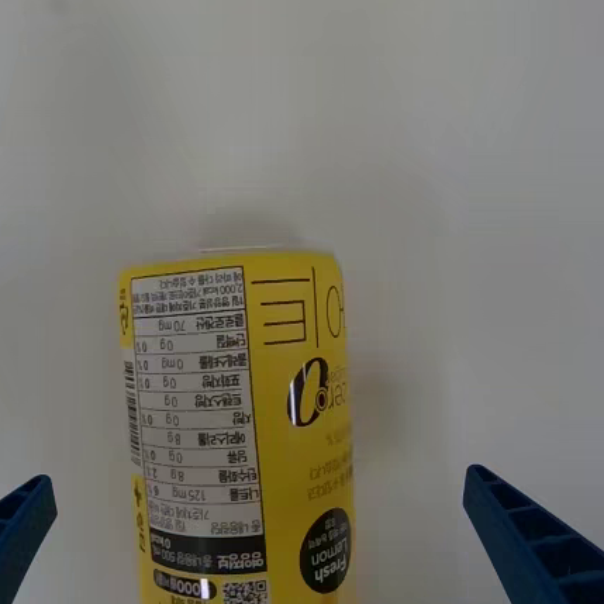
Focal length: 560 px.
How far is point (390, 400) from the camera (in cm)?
18.8
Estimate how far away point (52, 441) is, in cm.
19.0
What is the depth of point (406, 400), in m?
0.188
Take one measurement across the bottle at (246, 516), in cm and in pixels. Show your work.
Real size ≈ 5.8 cm
Endpoints: (137, 523), (353, 511)
Size in the image = √((353 - 137)² + (523 - 511)²) = 216 px
